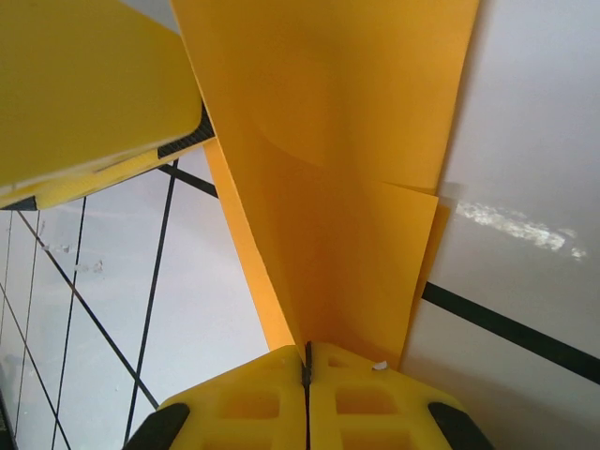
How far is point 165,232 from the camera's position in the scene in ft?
0.518

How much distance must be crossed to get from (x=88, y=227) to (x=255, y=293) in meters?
0.154

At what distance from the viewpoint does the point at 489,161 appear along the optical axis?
0.072 metres

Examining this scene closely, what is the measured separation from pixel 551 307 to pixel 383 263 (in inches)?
1.28

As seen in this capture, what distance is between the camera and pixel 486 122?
7.2 cm

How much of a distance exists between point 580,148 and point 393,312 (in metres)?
0.047

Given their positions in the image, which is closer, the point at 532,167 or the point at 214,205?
the point at 532,167

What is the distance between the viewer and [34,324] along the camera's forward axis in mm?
305

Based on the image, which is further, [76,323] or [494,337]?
[76,323]

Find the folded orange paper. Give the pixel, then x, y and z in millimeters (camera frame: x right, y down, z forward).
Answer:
(347,187), at (11, -10, 89)

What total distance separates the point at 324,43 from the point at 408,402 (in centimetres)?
7.8

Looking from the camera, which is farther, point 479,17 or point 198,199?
point 198,199

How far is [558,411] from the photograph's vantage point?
64mm

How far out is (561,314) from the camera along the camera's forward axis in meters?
0.064

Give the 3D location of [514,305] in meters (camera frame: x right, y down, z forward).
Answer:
(0.040, 0.014, 0.069)

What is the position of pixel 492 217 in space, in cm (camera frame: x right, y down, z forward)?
(3.7, -0.2, 7.1)

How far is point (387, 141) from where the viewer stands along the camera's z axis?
0.082 metres

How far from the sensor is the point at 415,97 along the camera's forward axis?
7.8cm
